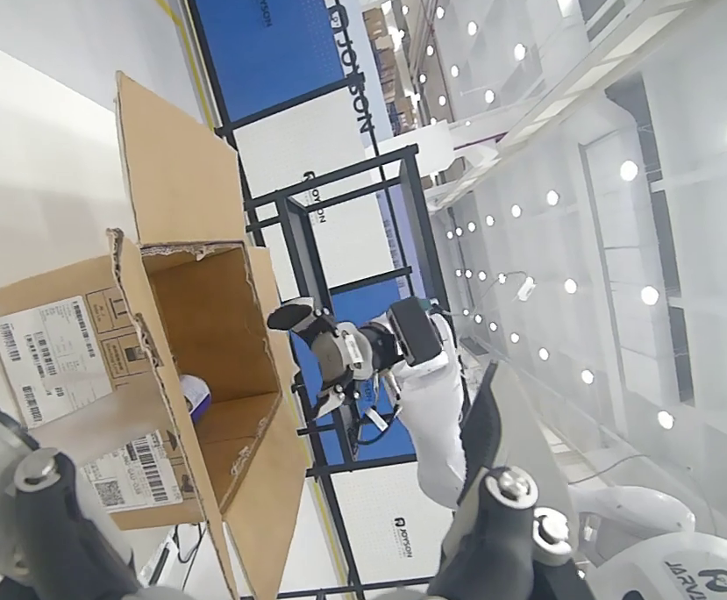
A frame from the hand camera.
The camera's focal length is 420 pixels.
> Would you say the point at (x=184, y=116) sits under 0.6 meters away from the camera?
yes
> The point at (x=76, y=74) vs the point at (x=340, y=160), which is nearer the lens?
point at (x=76, y=74)
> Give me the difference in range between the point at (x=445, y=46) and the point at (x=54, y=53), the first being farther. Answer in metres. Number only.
4.14
